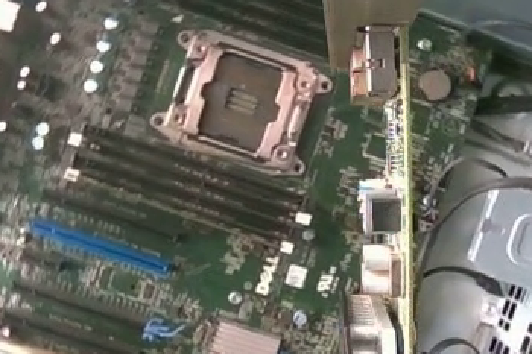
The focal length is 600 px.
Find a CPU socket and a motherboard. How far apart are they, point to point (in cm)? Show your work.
CPU socket: at (242, 96), depth ~ 38.2 cm
Motherboard: at (157, 271), depth ~ 37.8 cm
Offset in the image plane ~ 12.3 cm
Depth offset = 38.2 - 37.8 = 0.4 cm
Total distance = sqrt(offset in the image plane**2 + depth offset**2) = sqrt(12.3**2 + 0.4**2) = 12.3 cm
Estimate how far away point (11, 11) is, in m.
0.350
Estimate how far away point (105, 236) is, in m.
0.383
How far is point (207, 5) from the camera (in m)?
0.380
